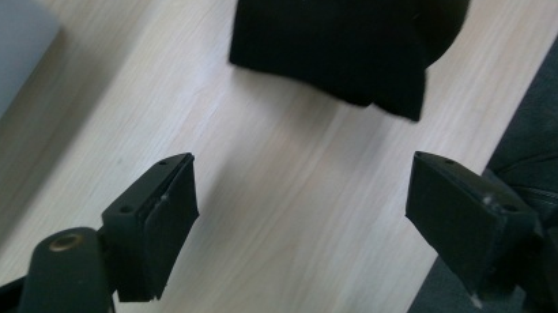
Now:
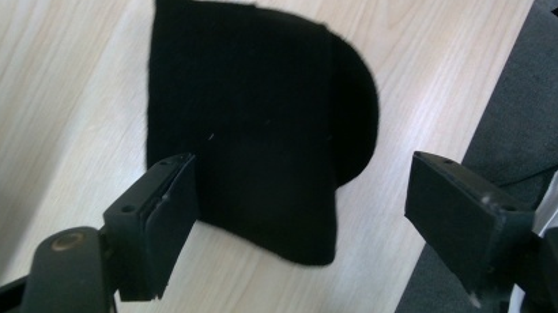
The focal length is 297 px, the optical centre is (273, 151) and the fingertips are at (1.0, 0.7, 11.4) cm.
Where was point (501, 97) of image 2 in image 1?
[556, 62]
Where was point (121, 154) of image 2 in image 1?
[203, 32]
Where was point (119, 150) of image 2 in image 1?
[200, 27]
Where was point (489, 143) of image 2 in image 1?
[538, 111]
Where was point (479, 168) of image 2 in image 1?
[524, 139]
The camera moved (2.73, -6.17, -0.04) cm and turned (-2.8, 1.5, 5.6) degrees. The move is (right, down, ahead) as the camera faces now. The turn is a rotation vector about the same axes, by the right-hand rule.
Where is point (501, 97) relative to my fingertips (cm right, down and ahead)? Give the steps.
Match in image 1: (556, 62)
Lens distortion: small
With the camera's turn undone = (556, 62) rotated by (2.8, -1.5, -5.6) degrees = (536, 21)
Shift in y = 21 - 97 = -76 px
Pixels from centre = 21 - 151 = -130 px
Depth = (focal length * move down - pixels from centre * move ahead) / shift = (297 * (-6.17) - (-130) * (-0.04)) / (-76) = (-1832.49 - 5.2) / (-76) = -1837.69 / (-76) = 24.2 cm
Right of the camera ~ 18.8 cm
Down from the camera ~ -4.5 cm
From the fingertips = (right, down, depth) - fingertips = (18.8, -4.5, 24.2) - (1.0, 0.7, 11.4) = (17.8, -5.2, 12.8) cm
Would closing now pinch that exact spot? no
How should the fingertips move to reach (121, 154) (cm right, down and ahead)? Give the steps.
Match in image 1: (203, 32)
Lens distortion: small
With the camera's turn undone = (203, 32) rotated by (2.8, -1.5, -5.6) degrees = (181, 22)
Shift in y = 22 - 154 = -132 px
Pixels from centre = 22 - 151 = -129 px
Depth = (focal length * move down - pixels from centre * move ahead) / shift = (297 * (-6.17) - (-129) * (-0.04)) / (-132) = (-1832.49 - 5.16) / (-132) = -1837.65 / (-132) = 13.9 cm
Right of the camera = (x - centre x) * depth / focal length = (121 - 273) * 13.9 / 297 = -7.1 cm
Down from the camera = (y - centre y) * depth / focal length = (154 - 151) * 13.9 / 297 = 0.1 cm
From the fingertips = (right, down, depth) - fingertips = (-7.1, 0.1, 13.9) - (1.0, 0.7, 11.4) = (-8.1, -0.6, 2.5) cm
Would closing now pinch that exact spot? no
